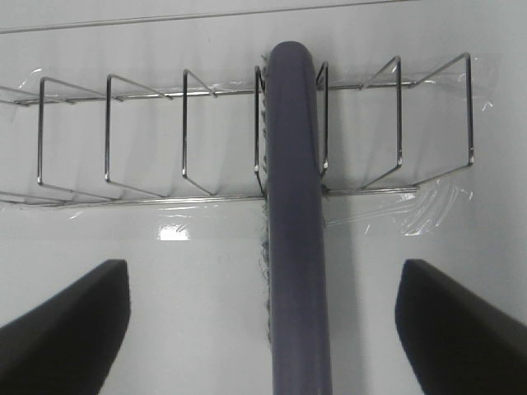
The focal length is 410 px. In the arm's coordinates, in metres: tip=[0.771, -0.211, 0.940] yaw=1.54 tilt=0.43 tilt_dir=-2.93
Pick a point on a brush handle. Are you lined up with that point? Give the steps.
Brush handle: pixel (298, 248)
Where the gripper would land: (279, 249)
Error right in the picture ≈ 0.011 m
Error up in the picture ≈ 0.001 m
Picture right, in the arm's axes = (cos(yaw), sin(yaw)) = (cos(1.54), sin(1.54)) = (0.031, 1.000)
Picture up, in the arm's axes = (-sin(yaw), cos(yaw)) = (-1.000, 0.031)
Move = error right × picture right + error up × picture up = 0.011 × (0.031, 1.000) + 0.001 × (-1.000, 0.031) = (-0.001, 0.011) m
Goal = tip + move = (0.771, -0.211) + (-0.001, 0.011) = (0.770, -0.200) m
Length of the move = √((-0.001)² + 0.011²) = 0.011 m
Lined up (within 0.02 m)? 0.011 < 0.02, so yes
